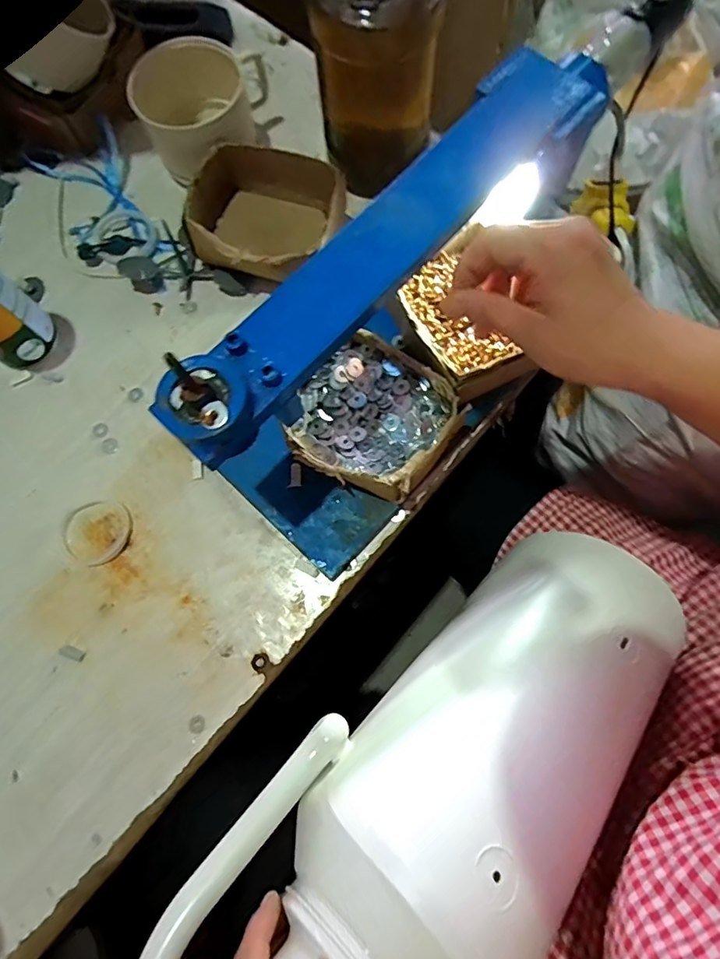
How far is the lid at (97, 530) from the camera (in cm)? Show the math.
Edge pixels: (62, 534), (132, 534)
True size ≈ 6.1 cm
Apparent size = 132 - 62 = 70 px
Focal length ≈ 500 px
Distance from the camera = focal length · true size / apparent size = 500 · 6.1 / 70 = 43.6 cm
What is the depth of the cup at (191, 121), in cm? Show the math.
Edge pixels: (174, 38), (238, 144)
True size ≈ 12.2 cm
Apparent size = √((238 - 174)² + (144 - 38)²) = 124 px
Distance from the camera = focal length · true size / apparent size = 500 · 12.2 / 124 = 49.2 cm
